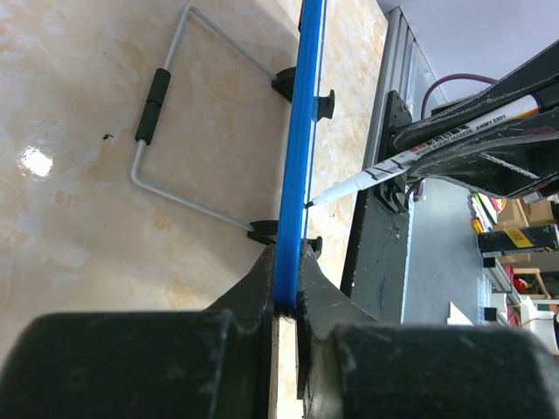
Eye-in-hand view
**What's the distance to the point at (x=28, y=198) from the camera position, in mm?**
It's 164mm away.

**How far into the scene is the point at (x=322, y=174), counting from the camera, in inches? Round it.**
14in.

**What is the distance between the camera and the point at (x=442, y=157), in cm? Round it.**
17cm or so.

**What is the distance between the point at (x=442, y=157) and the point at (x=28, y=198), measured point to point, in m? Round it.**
Best guess: 0.20m.

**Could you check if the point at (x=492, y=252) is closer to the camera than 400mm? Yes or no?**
No.

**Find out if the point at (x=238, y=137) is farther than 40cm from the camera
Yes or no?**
No.

